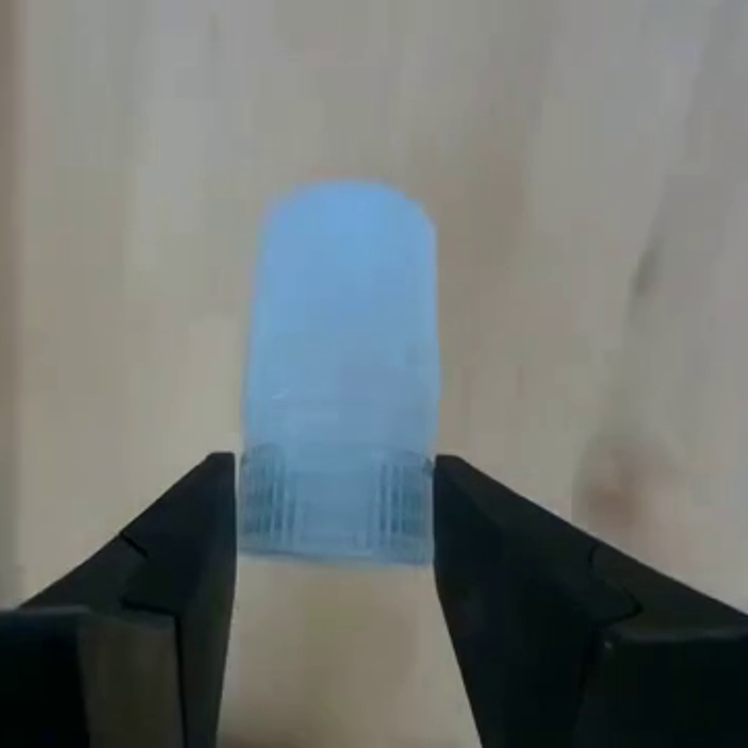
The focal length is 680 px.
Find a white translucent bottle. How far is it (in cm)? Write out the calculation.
Position in the image: (343, 339)
Endpoints: (247, 366), (438, 376)
Size in the image = √((438 - 247)² + (376 - 366)²) = 191 px
Real size ≈ 3.1 cm
Depth = focal length × real size / size in the image = 680 × 3.1 / 191 = 11.0 cm
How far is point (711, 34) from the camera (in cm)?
21.2
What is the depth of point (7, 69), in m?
0.251
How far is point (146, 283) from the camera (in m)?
0.268
